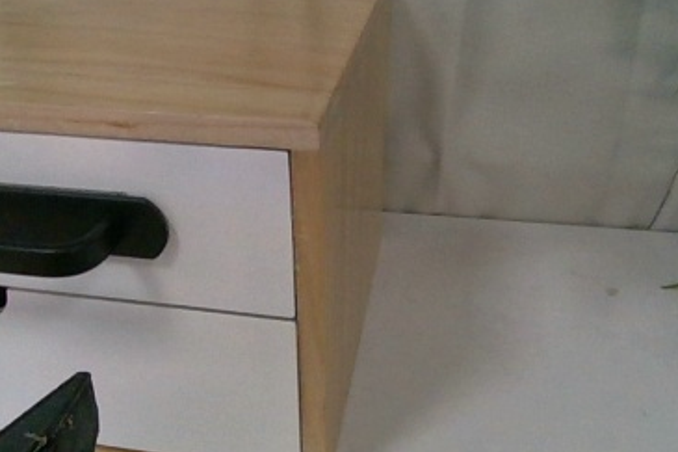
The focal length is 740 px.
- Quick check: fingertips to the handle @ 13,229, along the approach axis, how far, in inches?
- 7.1 in
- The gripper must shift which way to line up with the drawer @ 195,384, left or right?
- Left
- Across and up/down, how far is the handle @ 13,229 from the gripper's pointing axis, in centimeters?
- Left 13.5 cm, down 8.2 cm
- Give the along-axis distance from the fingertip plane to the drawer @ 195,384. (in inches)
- 7.6 in
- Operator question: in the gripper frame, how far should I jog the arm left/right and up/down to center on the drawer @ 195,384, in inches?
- Left 2.8 in, down 6.8 in
